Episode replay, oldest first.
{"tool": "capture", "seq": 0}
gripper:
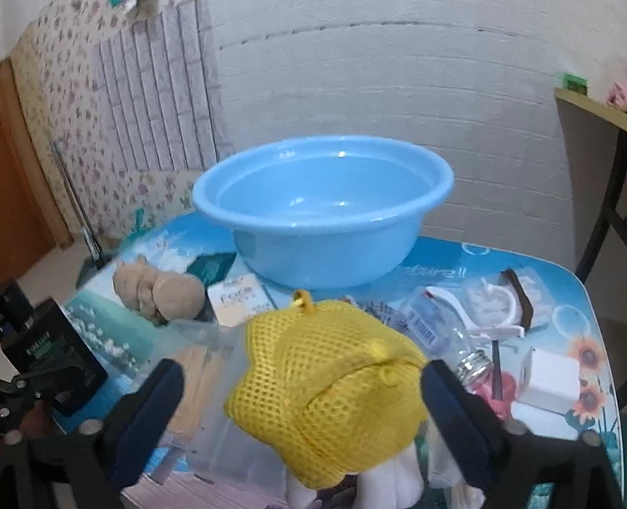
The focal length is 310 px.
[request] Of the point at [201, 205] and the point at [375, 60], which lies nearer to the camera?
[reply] The point at [201, 205].
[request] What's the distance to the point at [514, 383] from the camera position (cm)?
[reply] Around 18.1cm.
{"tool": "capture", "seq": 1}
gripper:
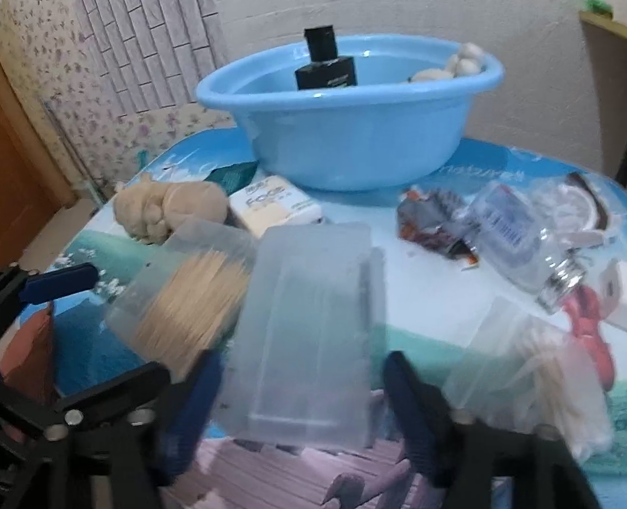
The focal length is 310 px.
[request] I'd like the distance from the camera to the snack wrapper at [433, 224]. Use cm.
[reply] It's 16.0cm away.
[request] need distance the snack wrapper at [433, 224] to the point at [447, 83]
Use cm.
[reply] I'd say 7.8cm.
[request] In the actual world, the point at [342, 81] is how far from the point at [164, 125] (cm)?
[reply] It's about 103.5cm.
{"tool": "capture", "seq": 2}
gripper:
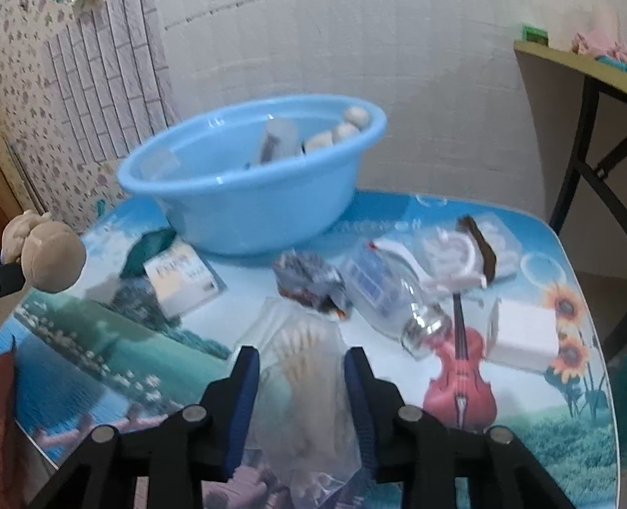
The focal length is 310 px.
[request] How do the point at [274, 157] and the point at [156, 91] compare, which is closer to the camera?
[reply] The point at [274, 157], it seems.
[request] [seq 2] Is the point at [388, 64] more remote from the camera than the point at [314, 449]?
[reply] Yes.
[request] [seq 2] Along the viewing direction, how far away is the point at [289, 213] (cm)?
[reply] Roughly 22.6cm from the viewpoint.
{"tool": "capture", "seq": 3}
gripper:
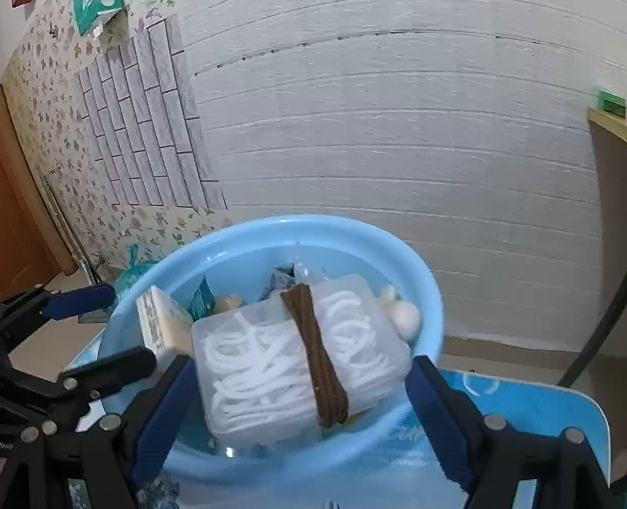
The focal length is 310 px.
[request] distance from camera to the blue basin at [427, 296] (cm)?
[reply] Maybe 19.0cm.
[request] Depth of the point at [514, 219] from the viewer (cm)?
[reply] Estimated at 56.8cm.
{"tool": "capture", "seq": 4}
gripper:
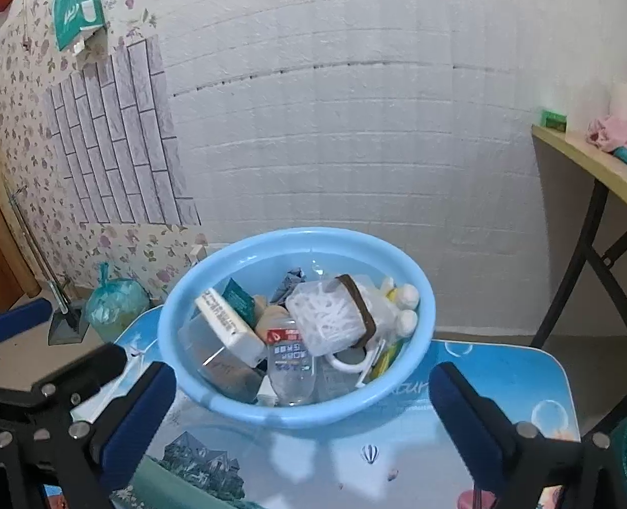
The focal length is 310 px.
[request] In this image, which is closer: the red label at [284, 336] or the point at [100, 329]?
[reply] The red label at [284, 336] sits closer.
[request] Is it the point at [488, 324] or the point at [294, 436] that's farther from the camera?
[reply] The farther one is the point at [488, 324].
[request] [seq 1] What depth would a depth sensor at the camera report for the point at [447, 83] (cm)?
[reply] That's 13.7cm.
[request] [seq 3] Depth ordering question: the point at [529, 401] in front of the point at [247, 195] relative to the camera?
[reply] Yes.
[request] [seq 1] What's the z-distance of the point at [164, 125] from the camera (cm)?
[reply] Around 101.1cm.
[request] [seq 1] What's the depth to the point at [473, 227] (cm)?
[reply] I'd estimate 15.9cm.
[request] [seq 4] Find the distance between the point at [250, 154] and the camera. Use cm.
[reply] Looks like 74.9cm.
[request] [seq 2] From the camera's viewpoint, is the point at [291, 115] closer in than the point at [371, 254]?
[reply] No.
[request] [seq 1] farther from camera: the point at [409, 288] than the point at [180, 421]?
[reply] Yes.
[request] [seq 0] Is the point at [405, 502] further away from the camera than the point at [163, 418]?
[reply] Yes.
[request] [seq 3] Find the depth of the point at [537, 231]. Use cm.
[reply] That's 55.4cm.
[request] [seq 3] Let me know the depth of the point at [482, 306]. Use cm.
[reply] Roughly 72.6cm.
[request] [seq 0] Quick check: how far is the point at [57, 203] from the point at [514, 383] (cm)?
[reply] It's about 237.8cm.
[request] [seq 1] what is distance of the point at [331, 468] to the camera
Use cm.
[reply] The camera is 10.9cm from the point at [331, 468].
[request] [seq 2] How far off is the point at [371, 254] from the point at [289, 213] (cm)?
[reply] I get 6.8cm.
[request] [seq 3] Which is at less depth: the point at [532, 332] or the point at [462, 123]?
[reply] The point at [462, 123] is nearer.
